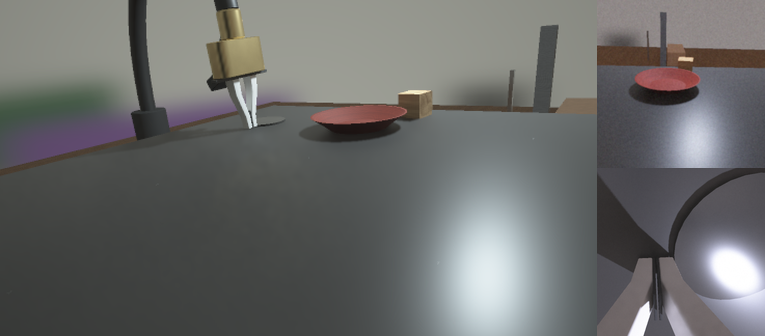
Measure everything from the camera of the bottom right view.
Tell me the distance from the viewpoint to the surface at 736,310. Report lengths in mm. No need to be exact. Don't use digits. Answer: One hundred thirty-five millimetres
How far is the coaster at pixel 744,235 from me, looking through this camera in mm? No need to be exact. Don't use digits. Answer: Ninety-six millimetres
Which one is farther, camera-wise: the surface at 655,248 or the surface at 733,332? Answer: The surface at 733,332
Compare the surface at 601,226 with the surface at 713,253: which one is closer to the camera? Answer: The surface at 601,226
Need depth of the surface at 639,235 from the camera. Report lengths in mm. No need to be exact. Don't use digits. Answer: Eighty-four millimetres
